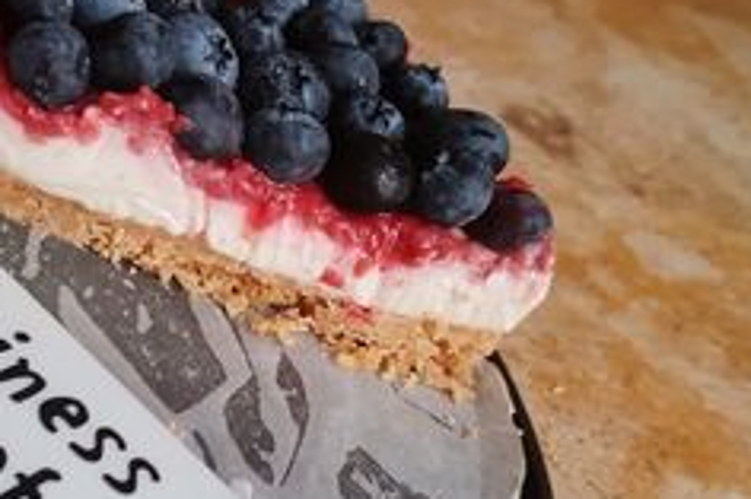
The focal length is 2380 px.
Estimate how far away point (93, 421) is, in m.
0.288
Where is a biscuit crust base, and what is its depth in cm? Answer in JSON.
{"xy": [230, 281], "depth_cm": 33.7}
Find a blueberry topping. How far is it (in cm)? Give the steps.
Location: (367, 176)
Endpoints: (326, 166), (412, 182)
Apparent size = √((412 - 326)² + (182 - 166)²) = 87 px
Actual size ≈ 1.2 cm
Depth = focal length · actual size / apparent size = 2380 · 1.2 / 87 = 32.8 cm
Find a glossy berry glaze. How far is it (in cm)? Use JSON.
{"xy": [214, 179], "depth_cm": 32.6}
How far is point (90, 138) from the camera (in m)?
0.323
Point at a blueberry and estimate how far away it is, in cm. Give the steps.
Location: (459, 138)
Endpoints: (408, 131), (507, 144)
Apparent size = √((507 - 408)² + (144 - 131)²) = 100 px
Actual size ≈ 1.4 cm
Depth = focal length · actual size / apparent size = 2380 · 1.4 / 100 = 33.3 cm
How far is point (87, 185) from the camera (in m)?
0.328
